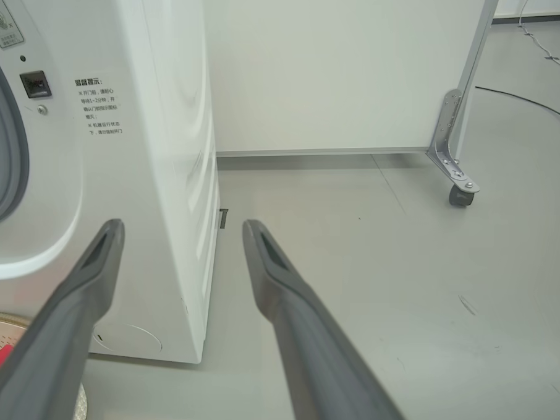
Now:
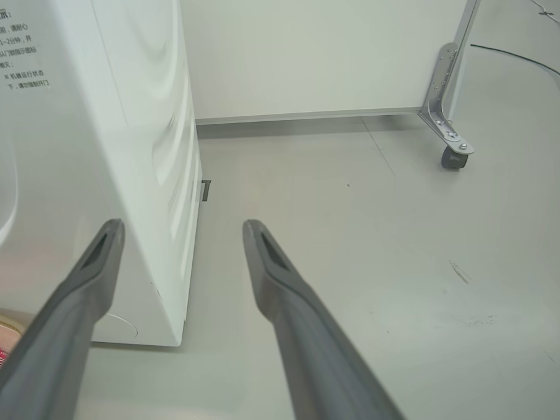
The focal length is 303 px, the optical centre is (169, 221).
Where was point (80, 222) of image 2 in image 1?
[127, 242]
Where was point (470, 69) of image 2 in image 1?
[476, 111]
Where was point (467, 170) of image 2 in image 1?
[474, 208]
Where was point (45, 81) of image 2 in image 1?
[119, 129]
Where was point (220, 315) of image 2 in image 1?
[237, 336]
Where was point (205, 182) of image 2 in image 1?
[223, 211]
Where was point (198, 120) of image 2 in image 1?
[218, 153]
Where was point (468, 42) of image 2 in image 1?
[473, 87]
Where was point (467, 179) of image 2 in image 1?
[474, 217]
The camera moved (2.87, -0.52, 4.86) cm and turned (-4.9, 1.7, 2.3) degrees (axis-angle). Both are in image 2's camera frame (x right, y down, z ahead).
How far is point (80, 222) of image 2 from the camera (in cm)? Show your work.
Same point in image 1: (127, 242)
Lens distortion: small
Without the rotation = (127, 242) rotated by (4.9, -1.7, -2.3) degrees = (118, 218)
Disparity in x = 118 - 80 = 38 px
Pixels from centre = 118 - 169 = -51 px
Depth = (focal length * move right - pixels from centre * move ahead) / disparity = (303 * 2.87 - (-51) * 4.86) / 38 = (869.61 - (-247.86)) / 38 = 1117.47 / 38 = 29.4 cm
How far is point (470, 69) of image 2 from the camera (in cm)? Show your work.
Same point in image 1: (476, 111)
Lens distortion: too large to triangulate
Depth ≈ 103.9 cm
